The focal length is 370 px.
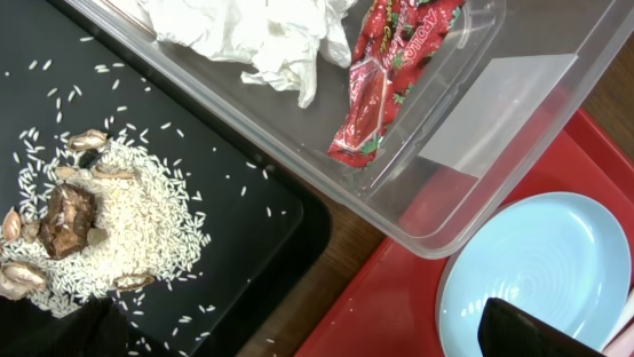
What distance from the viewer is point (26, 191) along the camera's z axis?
0.742 feet

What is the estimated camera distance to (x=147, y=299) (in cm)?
25.7

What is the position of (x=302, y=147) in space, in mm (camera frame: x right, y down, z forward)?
(-10, -22, 260)

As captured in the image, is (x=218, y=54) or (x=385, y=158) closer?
(x=218, y=54)

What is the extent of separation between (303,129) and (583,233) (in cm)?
26.7

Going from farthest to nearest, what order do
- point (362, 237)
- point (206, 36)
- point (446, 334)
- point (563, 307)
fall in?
point (563, 307) → point (446, 334) → point (362, 237) → point (206, 36)

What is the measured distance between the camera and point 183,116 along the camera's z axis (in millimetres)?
241

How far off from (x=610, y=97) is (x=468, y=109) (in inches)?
6.61

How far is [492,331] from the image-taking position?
9.0 cm

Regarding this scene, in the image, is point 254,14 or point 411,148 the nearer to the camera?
point 254,14

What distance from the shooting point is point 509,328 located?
0.272 ft

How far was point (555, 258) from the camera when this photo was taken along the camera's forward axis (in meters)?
0.33

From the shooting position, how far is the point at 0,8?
0.21 m

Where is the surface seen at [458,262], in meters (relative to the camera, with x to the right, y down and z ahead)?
(0.115, 0.068, 0.306)

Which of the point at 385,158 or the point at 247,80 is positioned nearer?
the point at 247,80

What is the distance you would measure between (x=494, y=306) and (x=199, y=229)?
20.8cm

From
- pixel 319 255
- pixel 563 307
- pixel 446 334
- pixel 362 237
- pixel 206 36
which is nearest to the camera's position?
pixel 206 36

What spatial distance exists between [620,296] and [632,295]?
2.4 centimetres

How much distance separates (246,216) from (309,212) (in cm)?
4.5

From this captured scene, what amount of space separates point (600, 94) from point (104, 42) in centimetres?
37.6

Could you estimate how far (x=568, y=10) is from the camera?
206 mm

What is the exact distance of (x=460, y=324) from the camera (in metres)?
0.32

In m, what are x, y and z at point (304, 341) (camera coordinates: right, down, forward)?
(-0.010, 0.130, 0.293)
